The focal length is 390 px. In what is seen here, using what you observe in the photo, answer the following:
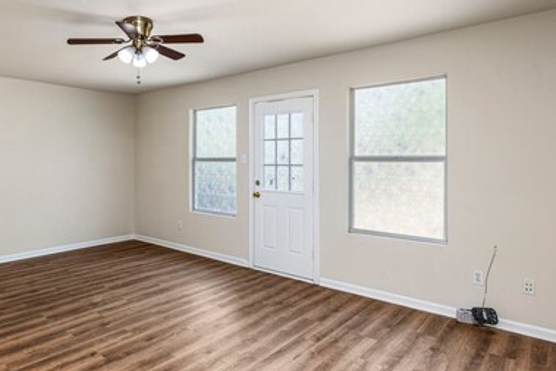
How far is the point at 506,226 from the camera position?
11.9ft

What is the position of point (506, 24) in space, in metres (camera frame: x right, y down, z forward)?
(1.80, -1.33, 3.51)

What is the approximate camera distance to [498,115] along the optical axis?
11.8 ft

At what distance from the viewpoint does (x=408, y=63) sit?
13.0ft

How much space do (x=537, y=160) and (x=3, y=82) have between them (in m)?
5.88

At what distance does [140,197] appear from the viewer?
643 cm

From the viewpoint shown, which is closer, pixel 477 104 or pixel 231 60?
pixel 477 104

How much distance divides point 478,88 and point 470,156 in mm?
575

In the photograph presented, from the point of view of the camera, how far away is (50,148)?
524cm

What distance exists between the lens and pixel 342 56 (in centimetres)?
430

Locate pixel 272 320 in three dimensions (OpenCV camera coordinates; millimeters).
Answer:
(-92, 1160, 3535)

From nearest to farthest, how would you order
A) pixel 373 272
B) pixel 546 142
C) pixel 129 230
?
pixel 546 142 < pixel 373 272 < pixel 129 230

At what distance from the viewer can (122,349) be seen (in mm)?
2780

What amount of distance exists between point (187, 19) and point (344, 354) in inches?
110

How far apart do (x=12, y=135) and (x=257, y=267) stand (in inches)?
148

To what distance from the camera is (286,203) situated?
4818mm

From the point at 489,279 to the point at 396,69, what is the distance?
6.60 ft

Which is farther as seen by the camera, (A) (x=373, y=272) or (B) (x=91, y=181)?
(B) (x=91, y=181)

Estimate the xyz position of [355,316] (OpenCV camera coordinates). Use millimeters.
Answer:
(637, 1148, 3771)

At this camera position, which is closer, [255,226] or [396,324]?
[396,324]

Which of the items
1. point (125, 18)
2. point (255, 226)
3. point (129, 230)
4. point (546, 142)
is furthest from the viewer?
point (129, 230)

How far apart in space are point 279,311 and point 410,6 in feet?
9.04

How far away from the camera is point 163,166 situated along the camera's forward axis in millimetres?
6085
